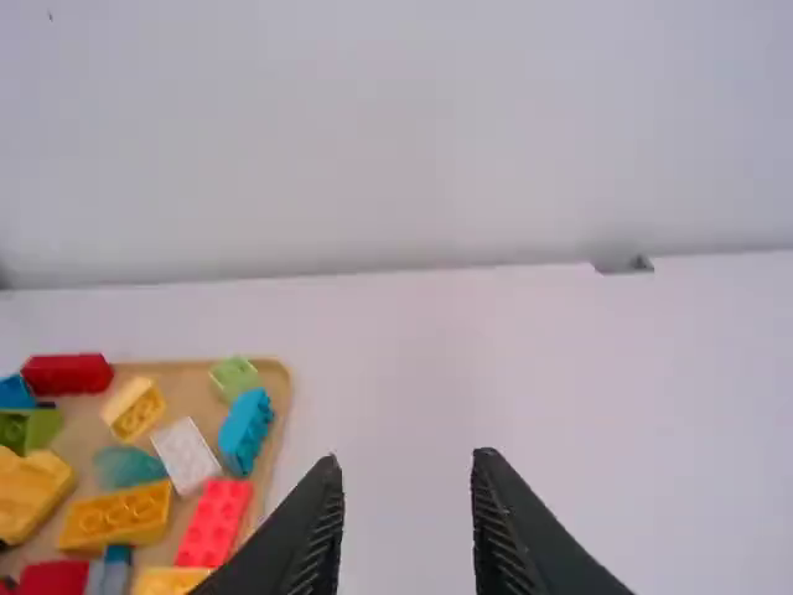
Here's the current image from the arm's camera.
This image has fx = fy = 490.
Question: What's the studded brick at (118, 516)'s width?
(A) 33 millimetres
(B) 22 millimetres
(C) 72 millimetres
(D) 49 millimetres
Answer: (A) 33 millimetres

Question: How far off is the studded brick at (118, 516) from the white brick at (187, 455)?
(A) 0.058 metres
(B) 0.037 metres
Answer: (A) 0.058 metres

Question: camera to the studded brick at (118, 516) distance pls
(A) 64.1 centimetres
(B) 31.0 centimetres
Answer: (B) 31.0 centimetres

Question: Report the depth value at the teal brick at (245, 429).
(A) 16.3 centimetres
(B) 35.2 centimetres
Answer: (B) 35.2 centimetres

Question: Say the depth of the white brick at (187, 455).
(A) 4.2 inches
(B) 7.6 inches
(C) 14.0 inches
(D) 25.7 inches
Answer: (C) 14.0 inches

